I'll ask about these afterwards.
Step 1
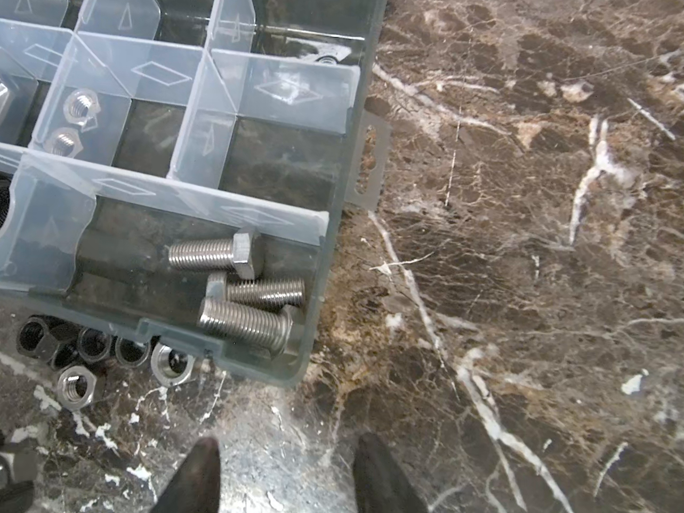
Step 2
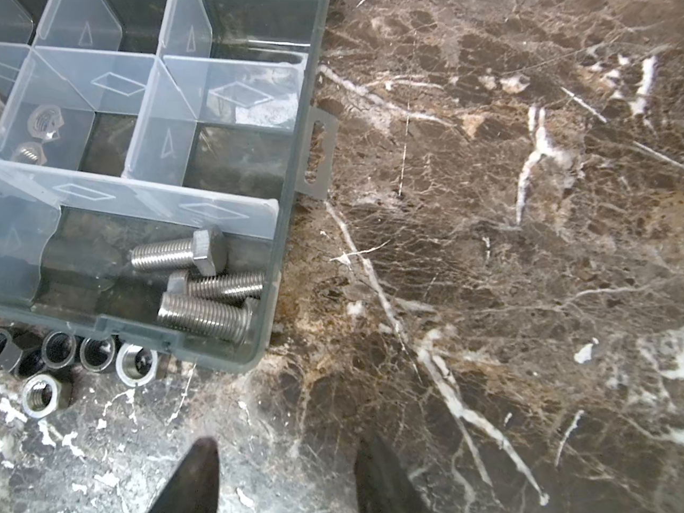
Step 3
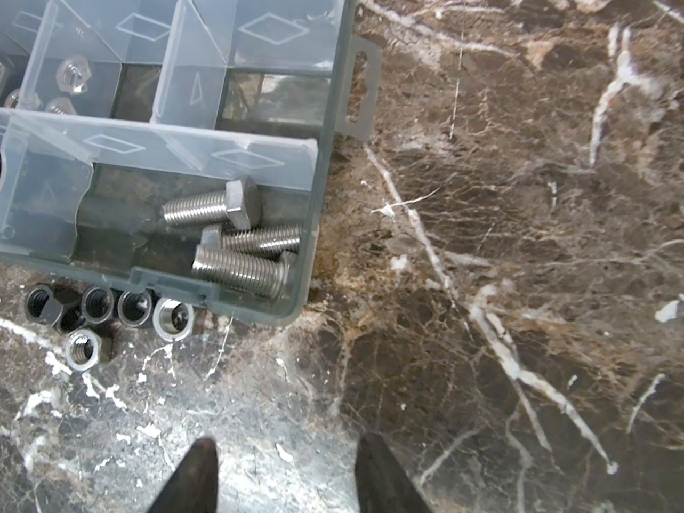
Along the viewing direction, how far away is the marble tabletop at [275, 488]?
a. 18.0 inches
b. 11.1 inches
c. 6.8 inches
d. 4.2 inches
c

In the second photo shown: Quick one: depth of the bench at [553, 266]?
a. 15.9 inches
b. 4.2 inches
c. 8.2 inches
c

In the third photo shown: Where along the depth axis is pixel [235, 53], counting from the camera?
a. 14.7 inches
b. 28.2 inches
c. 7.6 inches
c

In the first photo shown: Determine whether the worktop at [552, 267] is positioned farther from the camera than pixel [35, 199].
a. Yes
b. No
a

